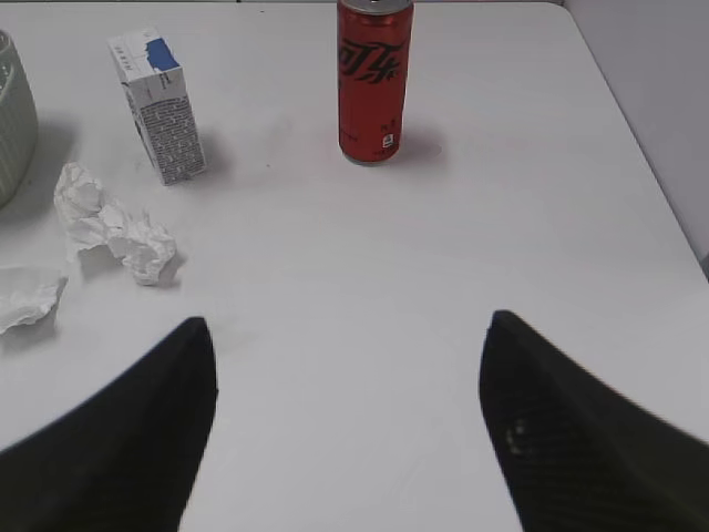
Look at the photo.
Query: vertical distance from gripper axis to the can (gripper frame)?
Result: 0.7in up
Query: I need the distance from the fingertips to the milk.
Result: 13.5in
Query: distance left right from fingers to the can?
Result: 0.9in to the right
Query: How much more forward travel do the fingers need to be level with the can?
Result: 12.8in
